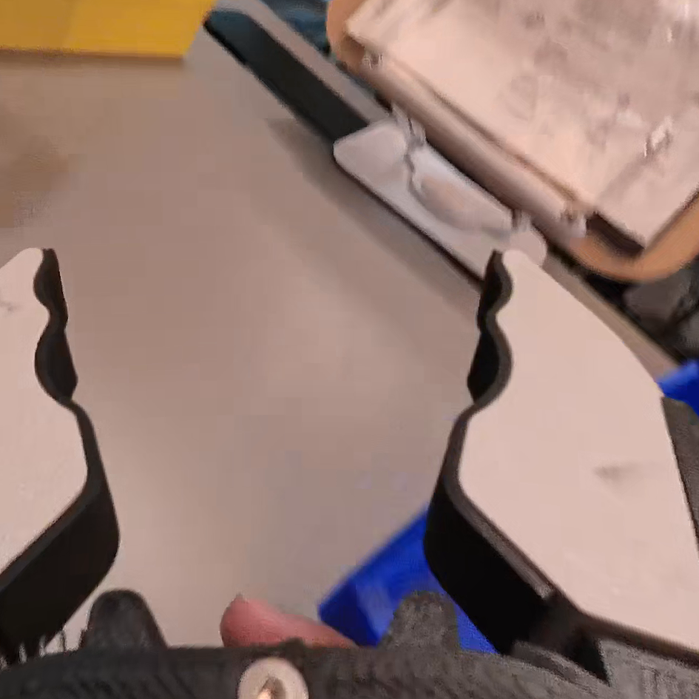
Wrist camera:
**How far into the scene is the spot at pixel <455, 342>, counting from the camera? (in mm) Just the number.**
456

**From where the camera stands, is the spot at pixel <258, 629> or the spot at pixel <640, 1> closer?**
spot at pixel <258, 629>

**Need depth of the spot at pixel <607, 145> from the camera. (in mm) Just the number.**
444

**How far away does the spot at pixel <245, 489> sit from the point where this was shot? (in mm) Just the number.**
283

